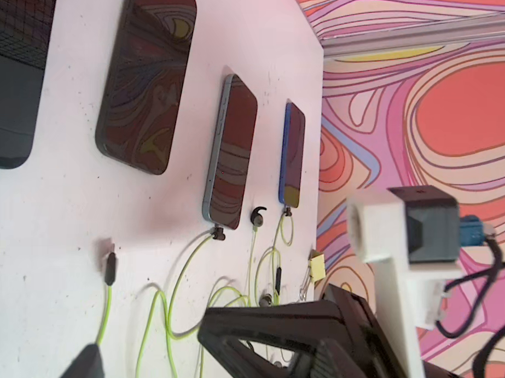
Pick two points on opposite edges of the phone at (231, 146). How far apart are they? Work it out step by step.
True span ≈ 14.8 cm
Edge pixels: (219, 224), (242, 81)
Span in pixels = √((242 − 219)² + (224 − 81)²) = 145 px
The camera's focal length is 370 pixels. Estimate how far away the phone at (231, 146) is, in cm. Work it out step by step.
Depth = focal length × true span / span in pixels = 370 × 14.8 / 145 = 37.8 cm
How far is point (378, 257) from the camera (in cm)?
18.6
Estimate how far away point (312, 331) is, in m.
0.204
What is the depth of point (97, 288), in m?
0.236
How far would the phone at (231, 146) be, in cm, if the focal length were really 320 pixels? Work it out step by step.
Depth = focal length × true span / span in pixels = 320 × 14.8 / 145 = 32.7 cm
